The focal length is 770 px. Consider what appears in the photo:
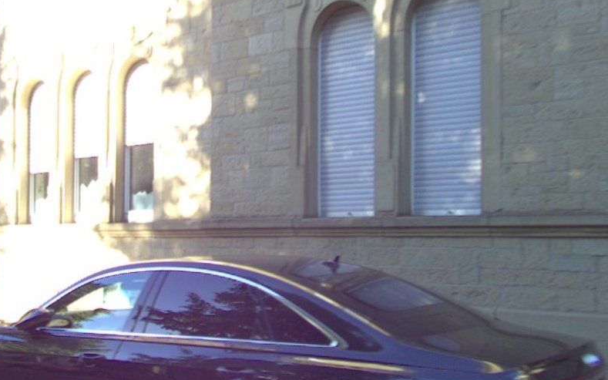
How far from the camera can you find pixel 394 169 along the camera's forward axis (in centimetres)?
747

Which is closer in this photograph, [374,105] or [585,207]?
[585,207]

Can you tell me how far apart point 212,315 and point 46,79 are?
7480 millimetres

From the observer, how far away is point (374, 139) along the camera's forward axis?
7861mm

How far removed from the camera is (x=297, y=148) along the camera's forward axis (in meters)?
8.05

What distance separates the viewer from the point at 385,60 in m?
7.64

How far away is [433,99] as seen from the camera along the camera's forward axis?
24.9 feet

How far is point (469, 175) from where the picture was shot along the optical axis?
7394mm

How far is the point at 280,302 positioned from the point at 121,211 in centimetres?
625

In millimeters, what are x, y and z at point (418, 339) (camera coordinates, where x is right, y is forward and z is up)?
(522, 3777, -690)

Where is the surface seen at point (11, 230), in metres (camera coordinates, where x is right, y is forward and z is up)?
(-4.30, 10.81, -0.56)

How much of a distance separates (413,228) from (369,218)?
2.17 feet

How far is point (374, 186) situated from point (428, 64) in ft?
3.99

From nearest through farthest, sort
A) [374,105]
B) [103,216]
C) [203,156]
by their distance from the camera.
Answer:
[374,105] < [203,156] < [103,216]

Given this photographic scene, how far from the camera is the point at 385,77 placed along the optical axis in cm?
764

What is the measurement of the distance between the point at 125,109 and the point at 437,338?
23.1 ft

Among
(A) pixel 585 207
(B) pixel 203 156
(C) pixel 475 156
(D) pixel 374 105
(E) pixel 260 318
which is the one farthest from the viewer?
(B) pixel 203 156

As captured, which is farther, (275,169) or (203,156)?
(203,156)

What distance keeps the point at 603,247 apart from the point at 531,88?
1373 millimetres

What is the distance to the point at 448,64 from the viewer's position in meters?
7.52

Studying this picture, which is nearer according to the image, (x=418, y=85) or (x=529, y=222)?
(x=529, y=222)

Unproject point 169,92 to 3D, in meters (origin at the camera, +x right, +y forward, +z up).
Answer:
(-1.65, 9.35, 1.17)

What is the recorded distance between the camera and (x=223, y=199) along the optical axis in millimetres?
8469
